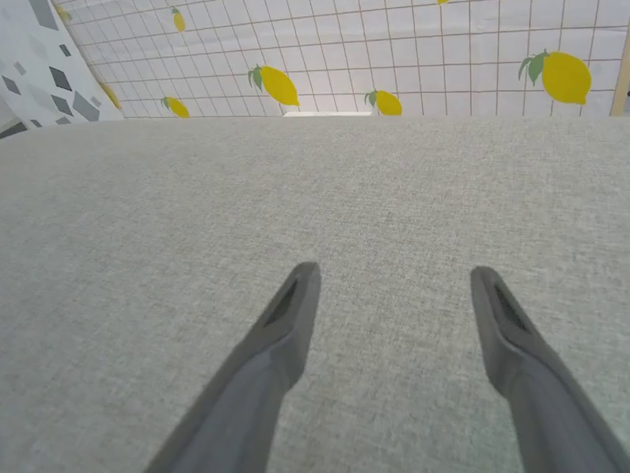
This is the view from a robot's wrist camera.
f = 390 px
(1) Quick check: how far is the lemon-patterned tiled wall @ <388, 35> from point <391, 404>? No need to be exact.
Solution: 30 in.
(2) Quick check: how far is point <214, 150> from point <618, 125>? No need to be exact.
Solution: 10 in.
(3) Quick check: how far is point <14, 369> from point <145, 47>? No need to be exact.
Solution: 41 in.
